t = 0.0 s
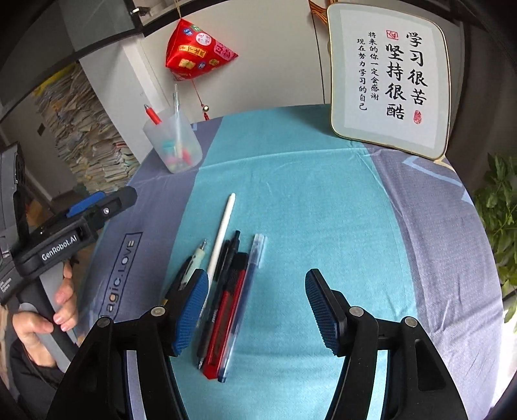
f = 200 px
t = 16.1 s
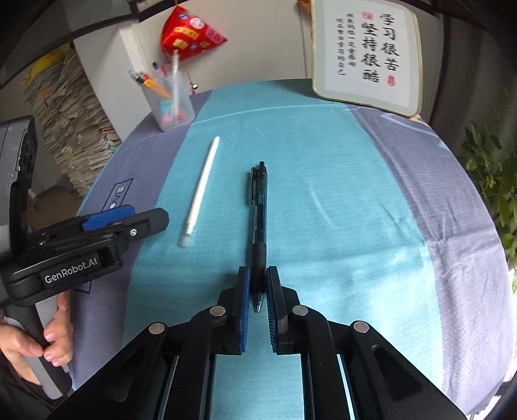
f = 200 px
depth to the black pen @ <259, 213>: 154 mm
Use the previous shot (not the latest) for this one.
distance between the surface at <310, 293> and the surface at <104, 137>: 1133 mm
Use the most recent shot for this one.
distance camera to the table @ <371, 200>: 155 mm
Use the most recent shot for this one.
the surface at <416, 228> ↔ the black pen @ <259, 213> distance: 136 mm
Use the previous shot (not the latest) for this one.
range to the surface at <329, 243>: 179 mm
